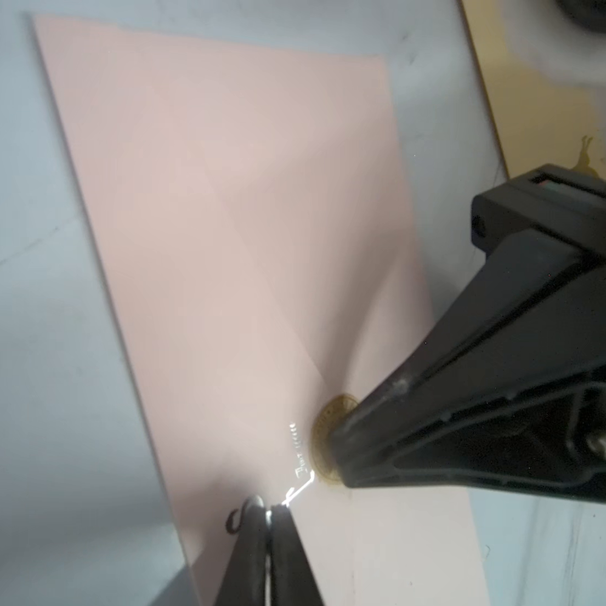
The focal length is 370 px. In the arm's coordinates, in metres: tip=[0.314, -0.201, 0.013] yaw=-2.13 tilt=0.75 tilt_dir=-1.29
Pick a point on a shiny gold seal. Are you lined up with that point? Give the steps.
Shiny gold seal: pixel (323, 442)
Spot straight below the gripper: (261, 522)
Error right in the image ≈ 0.022 m
Error up in the image ≈ 0.017 m
Image right, in the arm's axes = (cos(yaw), sin(yaw)) = (cos(-2.13), sin(-2.13)) = (-0.531, -0.848)
Image up, in the arm's axes = (-sin(yaw), cos(yaw)) = (0.848, -0.531)
Move = error right × image right + error up × image up = 0.022 × (-0.531, -0.848) + 0.017 × (0.848, -0.531) = (0.003, -0.028) m
New position = tip + move = (0.314, -0.201) + (0.003, -0.028) = (0.317, -0.229) m
Distance to move = √(0.003² + (-0.028)²) = 0.028 m
Lined up (within 0.02 m)? 0.028 ≥ 0.02, so no
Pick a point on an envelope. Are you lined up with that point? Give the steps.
Envelope: pixel (233, 227)
Spot straight below the gripper: (261, 522)
Error right in the image ≈ -0.010 m
Error up in the image ≈ 0.073 m
Image right, in the arm's axes = (cos(yaw), sin(yaw)) = (cos(-2.13), sin(-2.13)) = (-0.531, -0.848)
Image up, in the arm's axes = (-sin(yaw), cos(yaw)) = (0.848, -0.531)
Move = error right × image right + error up × image up = -0.010 × (-0.531, -0.848) + 0.073 × (0.848, -0.531) = (0.067, -0.030) m
New position = tip + move = (0.314, -0.201) + (0.067, -0.030) = (0.381, -0.231) m
Distance to move = √(0.067² + (-0.030)²) = 0.073 m
Lined up (within 0.02 m)? 0.073 ≥ 0.02, so no
